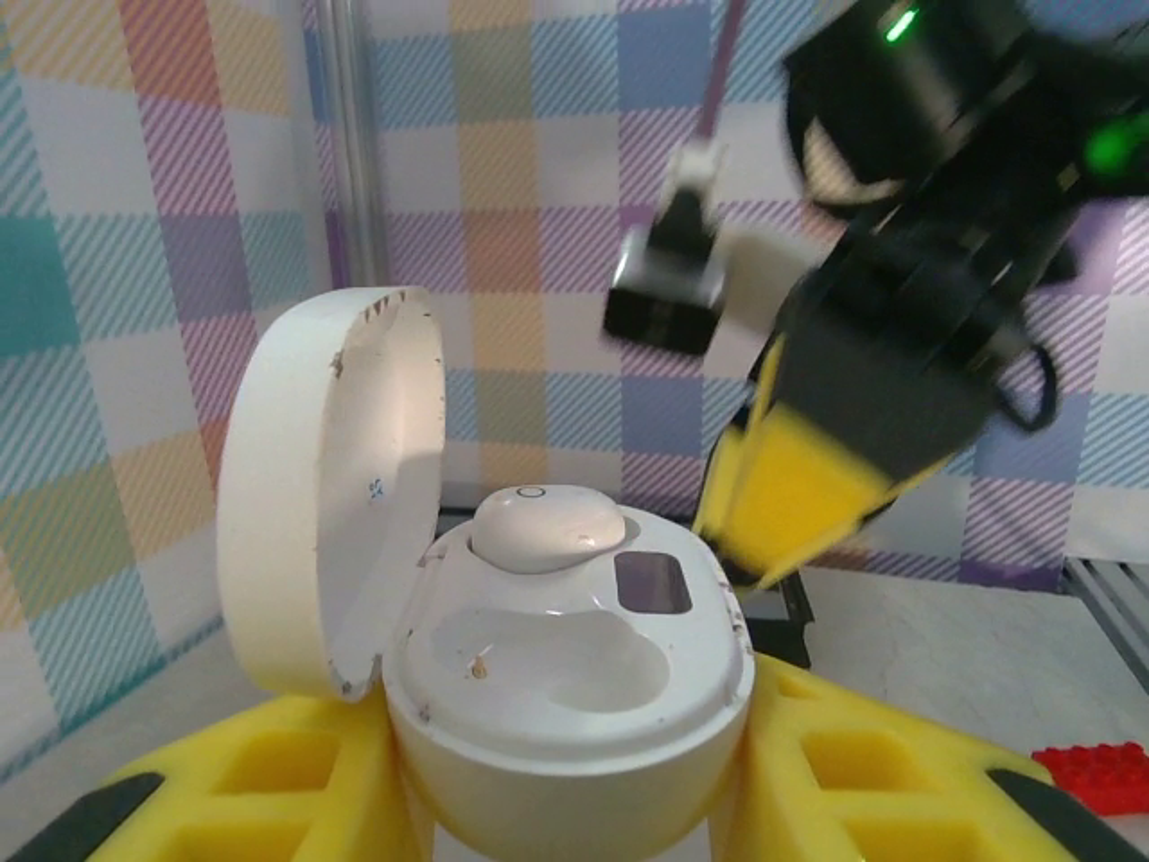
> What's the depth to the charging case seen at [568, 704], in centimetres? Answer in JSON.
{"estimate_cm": 6.4}
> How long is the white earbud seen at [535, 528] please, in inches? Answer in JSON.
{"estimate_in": 0.8}
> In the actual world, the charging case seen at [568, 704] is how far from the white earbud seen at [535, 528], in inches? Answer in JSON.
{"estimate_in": 1.1}
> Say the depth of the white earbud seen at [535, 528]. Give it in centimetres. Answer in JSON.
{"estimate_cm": 8.7}
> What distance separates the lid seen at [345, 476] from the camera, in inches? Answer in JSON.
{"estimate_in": 3.2}
